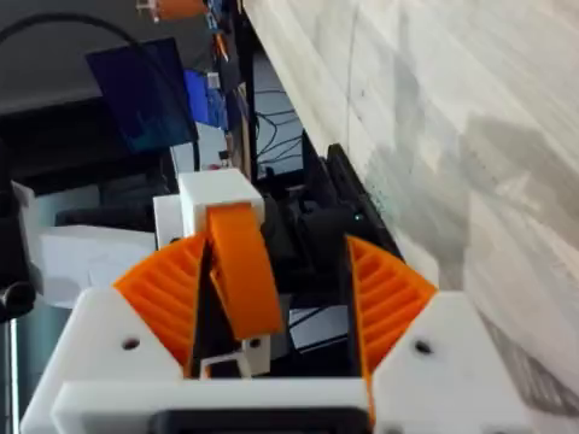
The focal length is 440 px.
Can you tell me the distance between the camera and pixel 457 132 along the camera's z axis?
276 millimetres

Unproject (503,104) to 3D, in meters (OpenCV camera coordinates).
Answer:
(0.112, -0.059, 0.234)

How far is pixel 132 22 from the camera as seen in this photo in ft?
6.622

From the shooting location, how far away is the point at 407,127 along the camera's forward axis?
1.090 ft

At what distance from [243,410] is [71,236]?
224 mm

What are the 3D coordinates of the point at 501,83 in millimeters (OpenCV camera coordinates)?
(110, -69, 232)

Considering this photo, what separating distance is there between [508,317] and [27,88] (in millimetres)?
2178

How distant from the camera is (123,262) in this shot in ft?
0.931

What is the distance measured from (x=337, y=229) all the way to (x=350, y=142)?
0.106 metres

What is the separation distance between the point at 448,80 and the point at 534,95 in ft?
0.222

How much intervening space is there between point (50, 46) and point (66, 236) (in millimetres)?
2007

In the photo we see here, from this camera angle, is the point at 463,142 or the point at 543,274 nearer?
the point at 543,274

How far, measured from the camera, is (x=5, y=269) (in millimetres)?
277

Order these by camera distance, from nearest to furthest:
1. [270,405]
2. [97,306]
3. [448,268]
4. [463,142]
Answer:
[270,405] → [97,306] → [463,142] → [448,268]

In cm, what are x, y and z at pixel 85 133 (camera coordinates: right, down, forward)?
(-89.5, -36.8, 189.8)

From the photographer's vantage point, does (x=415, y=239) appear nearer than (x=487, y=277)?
No

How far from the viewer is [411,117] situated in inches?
12.73

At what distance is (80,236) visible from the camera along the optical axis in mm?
284

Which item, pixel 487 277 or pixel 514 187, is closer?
pixel 514 187

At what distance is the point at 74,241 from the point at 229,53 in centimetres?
79.4

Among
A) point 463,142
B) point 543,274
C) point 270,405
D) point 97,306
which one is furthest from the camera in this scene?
point 463,142

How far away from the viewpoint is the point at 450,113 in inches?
10.96

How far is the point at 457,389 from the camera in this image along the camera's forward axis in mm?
114
